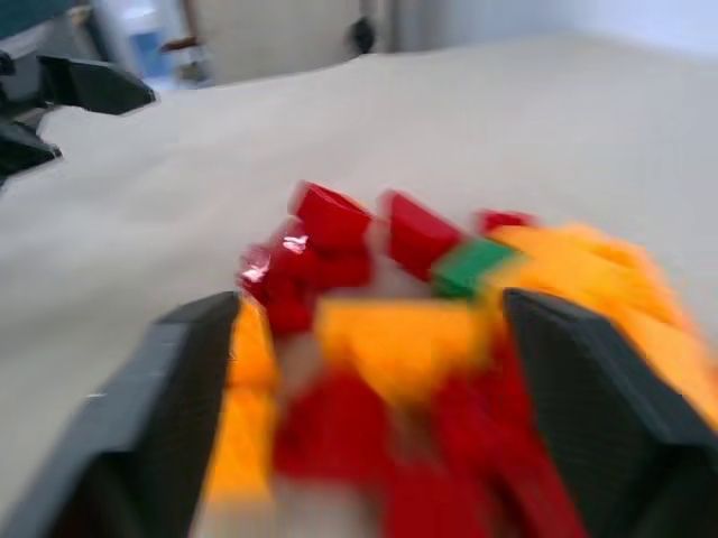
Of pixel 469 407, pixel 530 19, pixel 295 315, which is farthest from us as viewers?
pixel 530 19

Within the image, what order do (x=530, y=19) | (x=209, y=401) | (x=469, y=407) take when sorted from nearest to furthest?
(x=209, y=401)
(x=469, y=407)
(x=530, y=19)

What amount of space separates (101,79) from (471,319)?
0.718 ft

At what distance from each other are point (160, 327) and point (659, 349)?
5.80 inches

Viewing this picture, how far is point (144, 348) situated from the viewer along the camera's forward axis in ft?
0.23

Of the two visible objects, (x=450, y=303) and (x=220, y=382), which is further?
(x=450, y=303)

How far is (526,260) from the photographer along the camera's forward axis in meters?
0.18

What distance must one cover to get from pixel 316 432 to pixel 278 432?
1.9cm

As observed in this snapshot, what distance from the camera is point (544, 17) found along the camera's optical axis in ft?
2.73

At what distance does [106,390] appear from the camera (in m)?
0.06

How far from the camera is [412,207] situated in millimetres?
237

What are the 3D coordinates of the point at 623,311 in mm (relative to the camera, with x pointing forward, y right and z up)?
(152, 94, -15)

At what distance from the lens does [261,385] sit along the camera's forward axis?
0.551ft

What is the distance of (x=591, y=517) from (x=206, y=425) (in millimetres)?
65

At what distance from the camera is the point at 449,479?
0.438ft

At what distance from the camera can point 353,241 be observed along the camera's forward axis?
224 millimetres

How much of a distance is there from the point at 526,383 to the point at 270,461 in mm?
94

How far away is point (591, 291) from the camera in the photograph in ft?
0.52

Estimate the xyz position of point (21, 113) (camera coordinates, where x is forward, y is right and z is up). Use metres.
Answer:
(0.223, -0.168, 0.078)

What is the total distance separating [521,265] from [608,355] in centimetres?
11.5

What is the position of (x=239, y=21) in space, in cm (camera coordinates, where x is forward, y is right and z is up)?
(85.3, -21.9, 47.7)

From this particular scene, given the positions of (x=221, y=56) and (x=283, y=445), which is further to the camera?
(x=221, y=56)

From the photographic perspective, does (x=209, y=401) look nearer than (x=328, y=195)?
Yes
